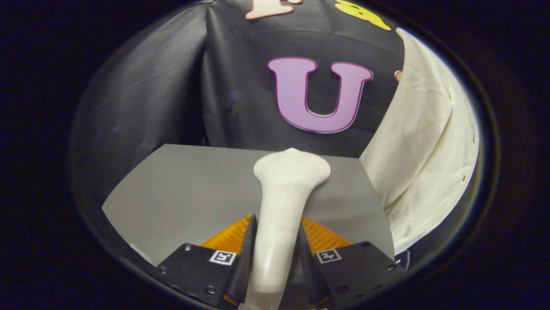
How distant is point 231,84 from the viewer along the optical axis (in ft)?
1.41

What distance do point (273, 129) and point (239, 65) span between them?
32.0cm

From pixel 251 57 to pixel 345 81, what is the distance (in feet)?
1.10

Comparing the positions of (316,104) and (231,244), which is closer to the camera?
(231,244)

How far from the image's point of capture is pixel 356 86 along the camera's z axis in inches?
13.72

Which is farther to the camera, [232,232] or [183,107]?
[183,107]

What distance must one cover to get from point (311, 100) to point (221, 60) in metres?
0.39

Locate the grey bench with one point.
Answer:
(180, 193)

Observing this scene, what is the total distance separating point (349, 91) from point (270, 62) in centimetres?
28.4

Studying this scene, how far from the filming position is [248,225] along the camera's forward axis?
111 mm

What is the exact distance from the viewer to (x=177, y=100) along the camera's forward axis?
380 millimetres

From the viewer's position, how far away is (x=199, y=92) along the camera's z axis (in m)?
0.44

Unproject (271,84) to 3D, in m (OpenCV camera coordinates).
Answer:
(-0.026, -0.300, 0.420)

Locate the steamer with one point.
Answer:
(281,206)

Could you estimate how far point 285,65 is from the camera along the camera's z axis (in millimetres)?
360

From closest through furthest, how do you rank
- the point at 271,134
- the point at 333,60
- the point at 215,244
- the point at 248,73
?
the point at 215,244
the point at 333,60
the point at 248,73
the point at 271,134

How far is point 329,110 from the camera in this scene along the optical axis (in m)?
0.44

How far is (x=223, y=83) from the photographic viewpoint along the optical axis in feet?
1.39

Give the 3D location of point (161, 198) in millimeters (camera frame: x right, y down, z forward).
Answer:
(-177, 66, 149)

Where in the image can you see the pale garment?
(425,142)
